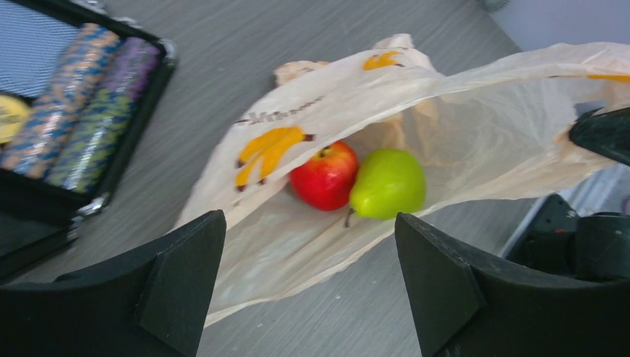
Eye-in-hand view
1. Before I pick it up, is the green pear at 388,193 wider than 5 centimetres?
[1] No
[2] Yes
2
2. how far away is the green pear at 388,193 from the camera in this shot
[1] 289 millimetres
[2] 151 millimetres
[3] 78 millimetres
1
